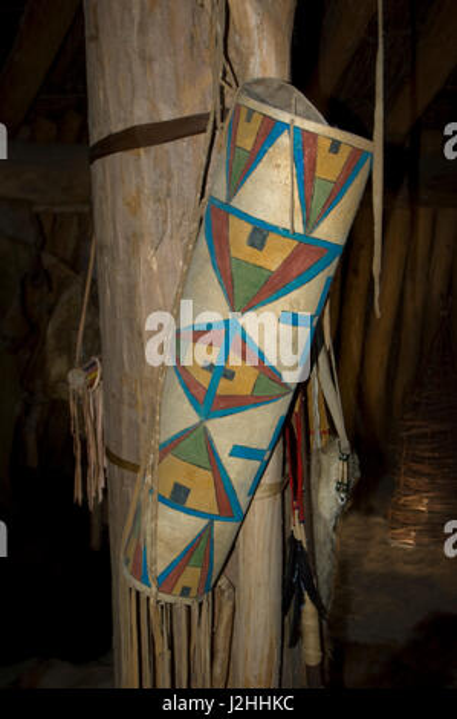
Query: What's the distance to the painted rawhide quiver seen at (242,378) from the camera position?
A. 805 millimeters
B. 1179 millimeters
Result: A
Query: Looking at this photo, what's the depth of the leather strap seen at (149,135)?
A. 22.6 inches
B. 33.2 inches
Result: B
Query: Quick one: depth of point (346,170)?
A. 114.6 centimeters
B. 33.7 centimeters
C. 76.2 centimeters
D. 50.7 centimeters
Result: C
